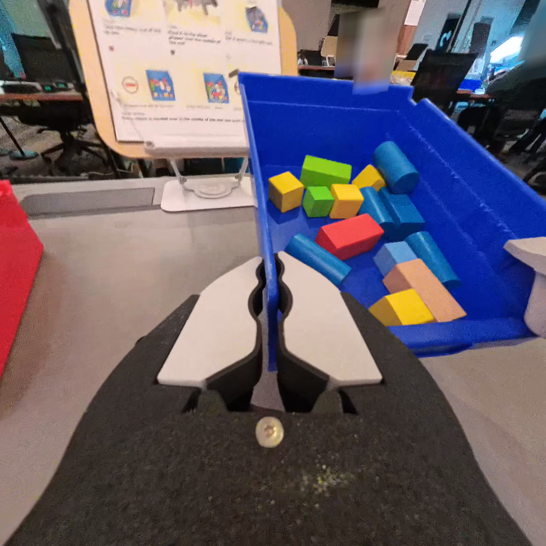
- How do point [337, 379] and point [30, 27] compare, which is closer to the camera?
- Point [337, 379]
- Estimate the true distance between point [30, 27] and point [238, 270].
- 6498mm
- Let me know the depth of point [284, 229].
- 255mm
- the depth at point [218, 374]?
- 64mm
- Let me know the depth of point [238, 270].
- 109mm
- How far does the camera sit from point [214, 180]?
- 594mm
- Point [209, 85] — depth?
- 381mm
